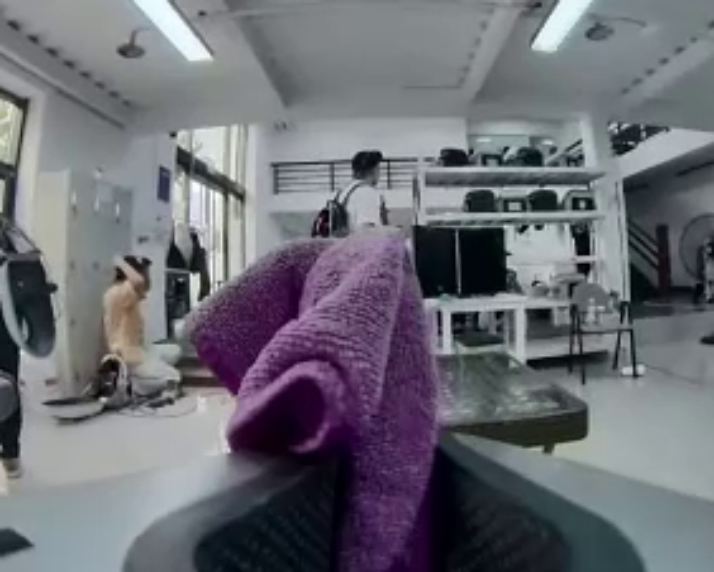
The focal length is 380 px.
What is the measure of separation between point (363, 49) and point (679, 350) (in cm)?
446.6

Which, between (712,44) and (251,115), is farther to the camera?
(251,115)

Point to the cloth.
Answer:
(345, 439)

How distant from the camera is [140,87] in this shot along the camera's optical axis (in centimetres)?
352.1

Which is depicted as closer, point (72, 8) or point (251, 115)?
point (72, 8)

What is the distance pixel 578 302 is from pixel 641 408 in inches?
43.02

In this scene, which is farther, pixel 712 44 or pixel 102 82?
pixel 102 82

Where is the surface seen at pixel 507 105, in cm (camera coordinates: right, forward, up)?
(166.4, 376.5, 201.5)

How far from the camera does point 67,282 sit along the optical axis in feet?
9.21

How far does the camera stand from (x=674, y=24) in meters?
2.13

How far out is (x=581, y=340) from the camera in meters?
2.93

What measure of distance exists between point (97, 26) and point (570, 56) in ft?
13.85

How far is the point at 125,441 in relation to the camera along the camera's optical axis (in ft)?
7.25

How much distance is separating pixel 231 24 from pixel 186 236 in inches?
138.32

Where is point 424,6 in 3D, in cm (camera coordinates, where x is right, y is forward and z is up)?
(47.1, 241.5, 210.9)

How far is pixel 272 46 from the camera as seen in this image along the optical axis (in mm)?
2963

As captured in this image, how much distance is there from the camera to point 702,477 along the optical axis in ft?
4.26

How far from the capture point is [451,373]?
114.6 centimetres
